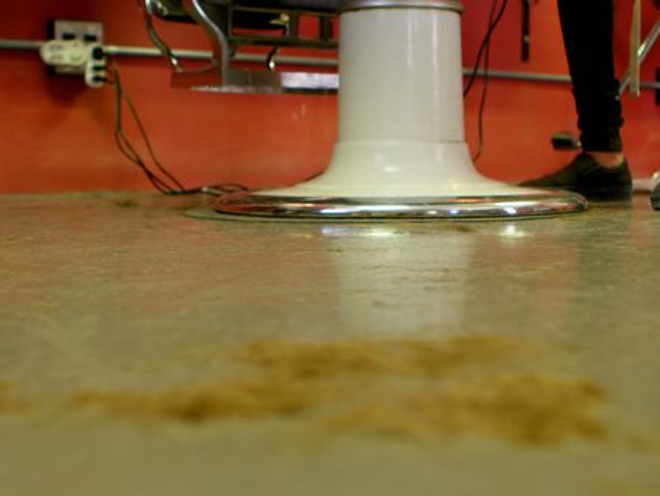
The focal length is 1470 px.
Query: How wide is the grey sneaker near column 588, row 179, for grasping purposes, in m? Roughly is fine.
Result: 0.08
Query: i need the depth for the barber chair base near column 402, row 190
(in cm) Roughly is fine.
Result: 246
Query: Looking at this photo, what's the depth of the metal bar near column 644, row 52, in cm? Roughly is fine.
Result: 349
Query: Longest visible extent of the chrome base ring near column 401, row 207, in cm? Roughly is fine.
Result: 63
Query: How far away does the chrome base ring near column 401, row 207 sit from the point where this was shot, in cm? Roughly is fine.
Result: 238
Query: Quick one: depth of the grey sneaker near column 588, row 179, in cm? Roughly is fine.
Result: 288
